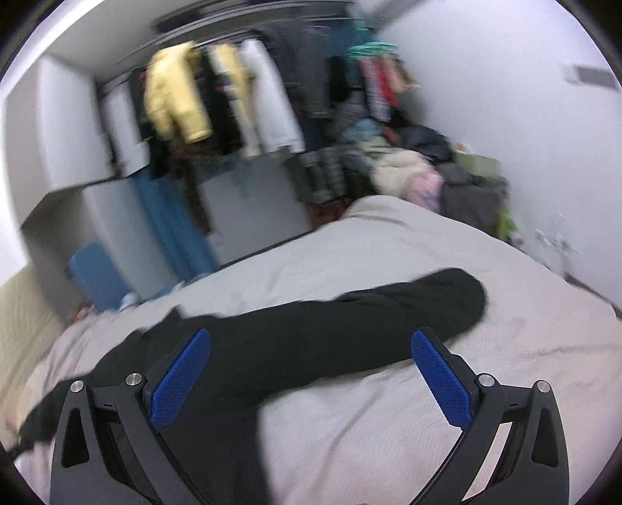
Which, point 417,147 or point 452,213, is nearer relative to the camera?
point 452,213

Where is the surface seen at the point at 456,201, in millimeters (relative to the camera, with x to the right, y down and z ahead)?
(835, -333, 1140)

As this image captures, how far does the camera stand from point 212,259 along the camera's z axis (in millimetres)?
2240

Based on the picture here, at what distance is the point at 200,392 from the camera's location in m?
0.328

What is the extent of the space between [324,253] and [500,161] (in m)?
1.353

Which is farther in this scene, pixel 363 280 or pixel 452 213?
pixel 452 213

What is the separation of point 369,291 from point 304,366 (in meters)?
0.186

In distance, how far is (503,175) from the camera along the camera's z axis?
1.068 m

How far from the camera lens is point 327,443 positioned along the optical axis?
23.7cm

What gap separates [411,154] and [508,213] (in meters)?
0.772

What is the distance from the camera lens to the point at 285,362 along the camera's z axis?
0.336m

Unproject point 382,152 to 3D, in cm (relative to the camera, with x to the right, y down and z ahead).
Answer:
(54.8, -80.0, 159.6)

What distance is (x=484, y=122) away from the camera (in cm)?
101.9

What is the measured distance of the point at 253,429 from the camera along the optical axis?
0.265m

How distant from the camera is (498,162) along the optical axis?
98.7 centimetres

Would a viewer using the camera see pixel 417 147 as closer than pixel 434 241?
No

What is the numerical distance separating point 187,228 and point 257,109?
1.338 m

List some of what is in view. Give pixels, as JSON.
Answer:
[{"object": "white wall", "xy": [544, 155]}]
